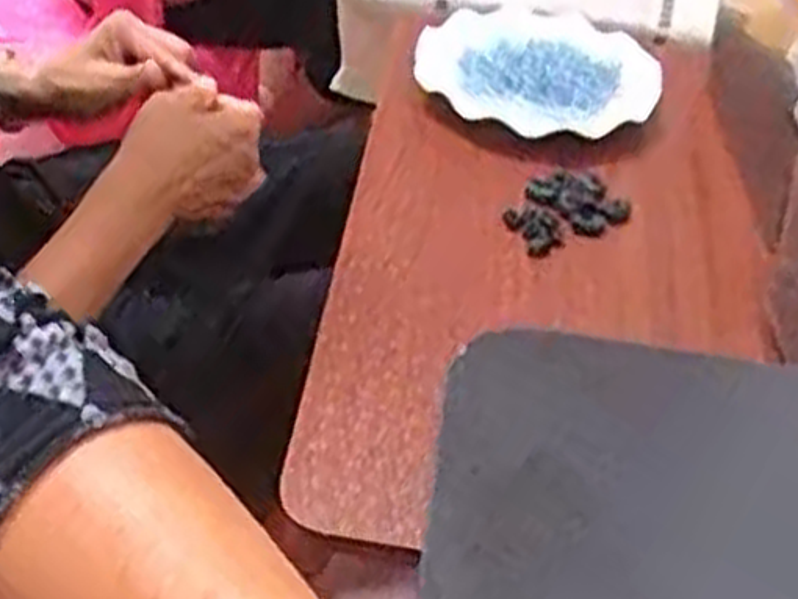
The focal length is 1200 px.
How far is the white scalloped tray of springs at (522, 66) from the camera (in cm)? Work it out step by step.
Endpoints: (412, 65), (662, 90)
Real span ≈ 19.5 cm
Span in the image = √((662 - 412)² + (90 - 65)²) = 251 px
Depth = focal length · real span / span in the image = 1200 · 19.5 / 251 = 93.2 cm
